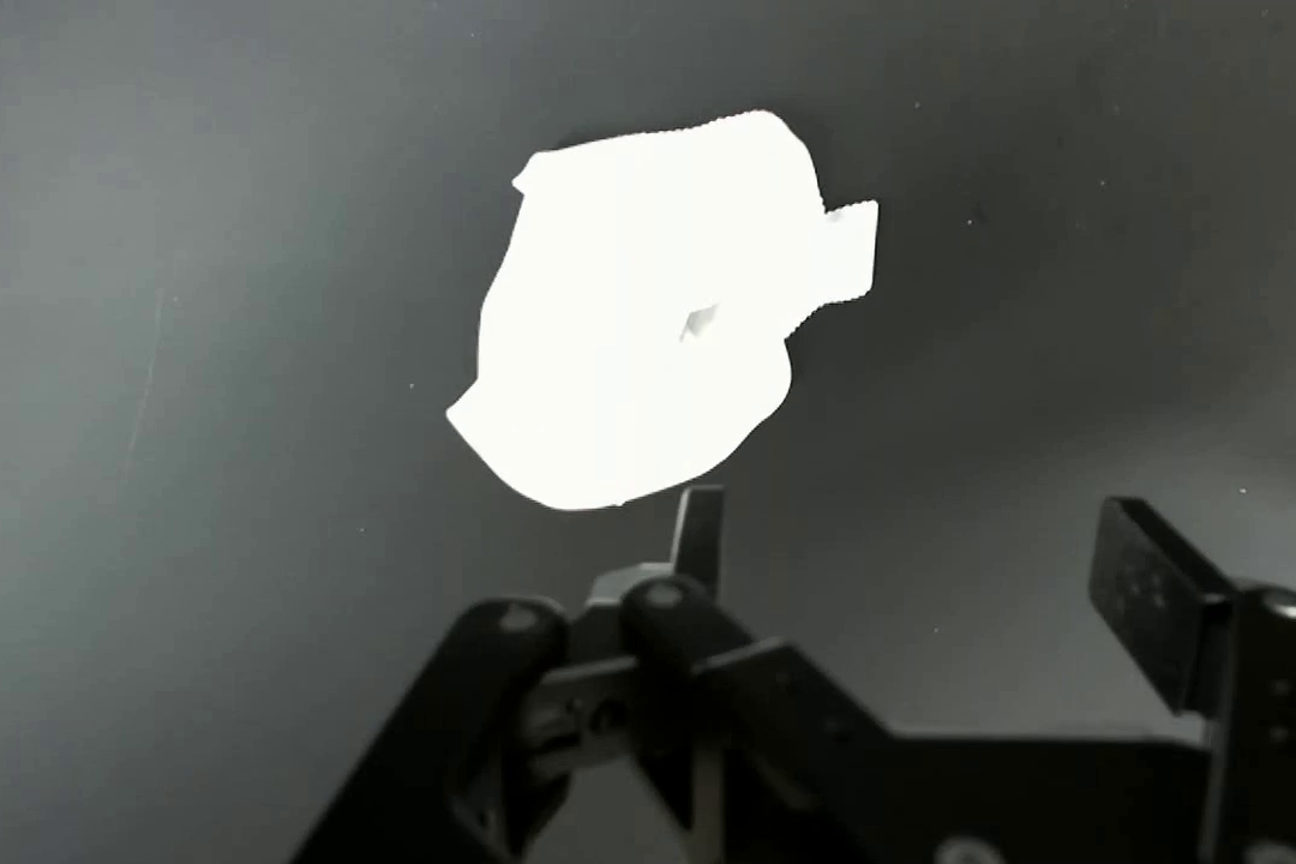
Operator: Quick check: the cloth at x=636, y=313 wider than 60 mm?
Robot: yes
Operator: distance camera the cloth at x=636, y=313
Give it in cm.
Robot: ~35.3 cm
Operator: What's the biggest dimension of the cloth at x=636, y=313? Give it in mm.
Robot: ~188 mm
